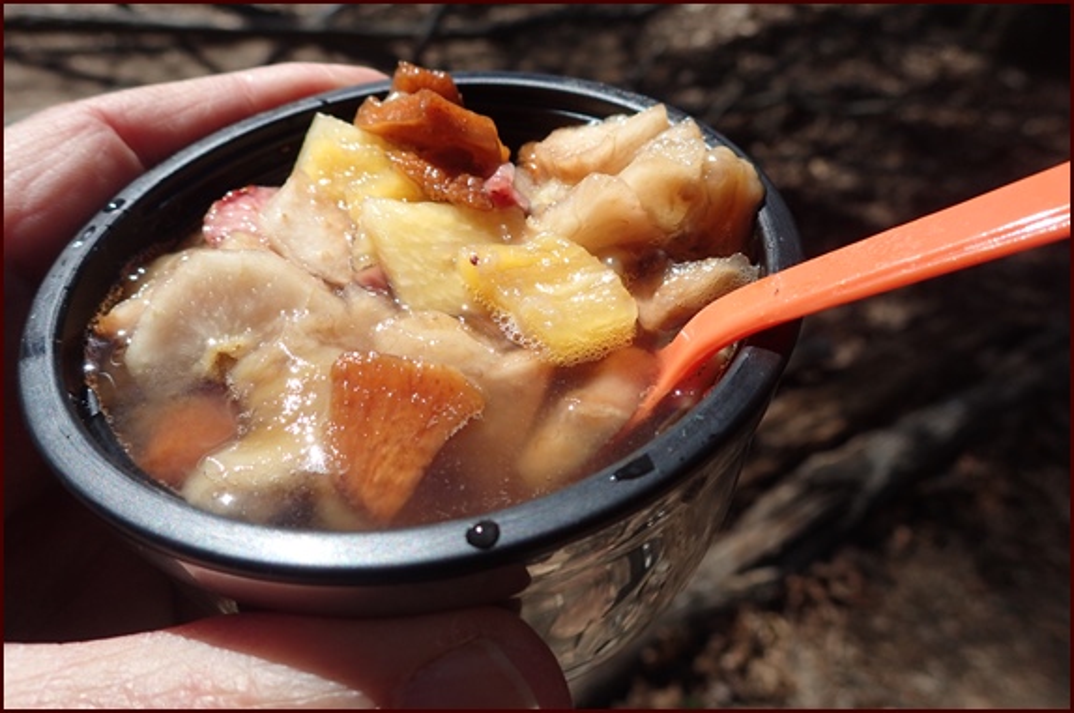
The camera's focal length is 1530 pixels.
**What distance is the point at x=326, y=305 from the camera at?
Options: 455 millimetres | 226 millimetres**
226 millimetres

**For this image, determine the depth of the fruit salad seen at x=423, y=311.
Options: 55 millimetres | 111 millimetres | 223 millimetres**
223 millimetres

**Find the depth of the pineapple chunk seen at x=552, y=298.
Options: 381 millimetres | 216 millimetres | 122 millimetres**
216 millimetres

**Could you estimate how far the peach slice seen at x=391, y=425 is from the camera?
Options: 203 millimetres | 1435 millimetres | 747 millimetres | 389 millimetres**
203 millimetres

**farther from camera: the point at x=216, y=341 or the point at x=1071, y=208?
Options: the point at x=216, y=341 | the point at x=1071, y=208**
the point at x=216, y=341

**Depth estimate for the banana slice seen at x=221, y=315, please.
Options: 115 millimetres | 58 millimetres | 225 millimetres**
225 millimetres

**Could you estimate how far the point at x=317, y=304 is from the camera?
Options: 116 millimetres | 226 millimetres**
226 millimetres

